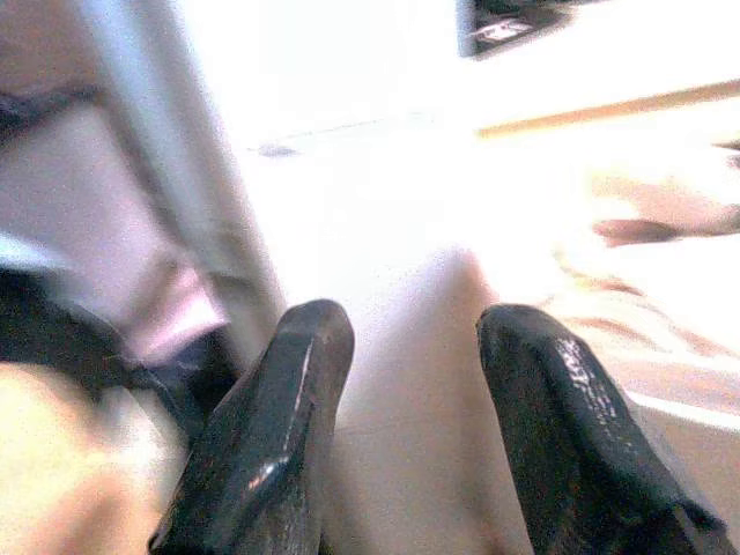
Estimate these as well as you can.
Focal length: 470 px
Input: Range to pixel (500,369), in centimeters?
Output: 9.2
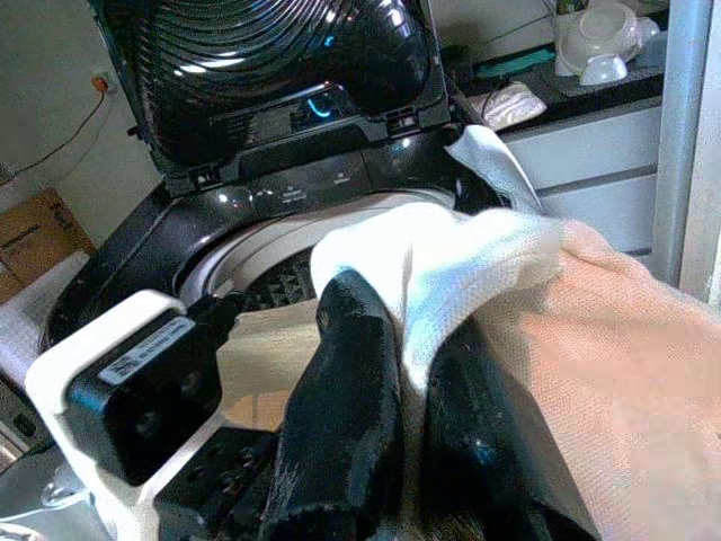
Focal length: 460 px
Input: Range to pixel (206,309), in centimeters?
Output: 16.3
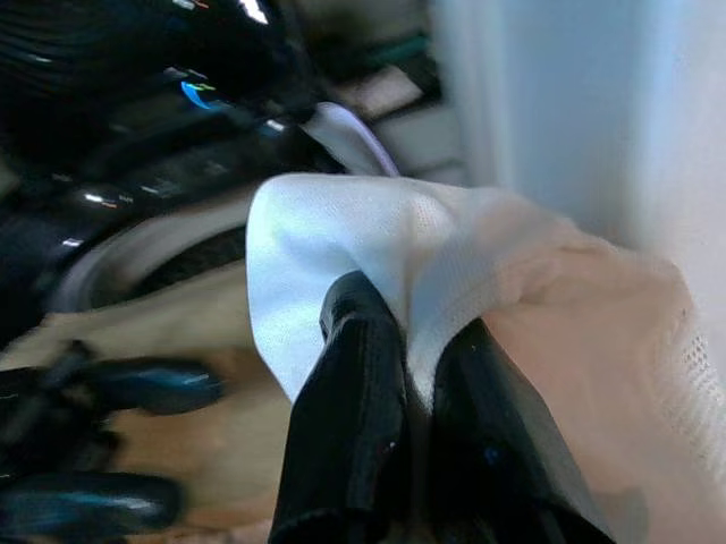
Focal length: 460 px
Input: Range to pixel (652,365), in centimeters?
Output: 10.8
